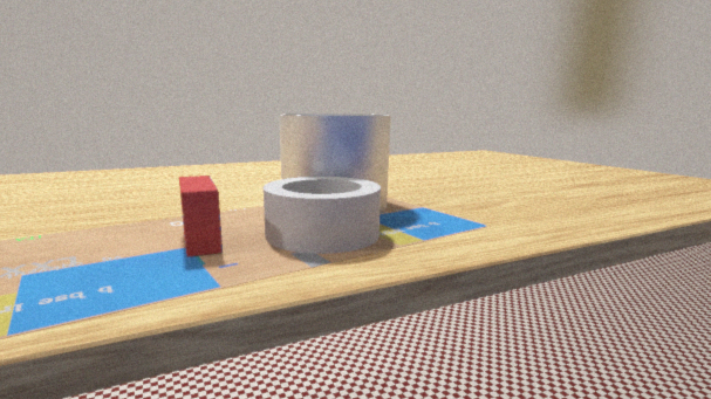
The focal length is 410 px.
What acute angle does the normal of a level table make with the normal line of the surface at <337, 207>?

90 deg

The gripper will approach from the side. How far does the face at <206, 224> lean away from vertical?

0 deg

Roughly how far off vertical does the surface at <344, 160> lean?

0 deg

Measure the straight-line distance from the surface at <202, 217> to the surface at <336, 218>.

11.0 cm

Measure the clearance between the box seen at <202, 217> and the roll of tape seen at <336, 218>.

4.2 cm

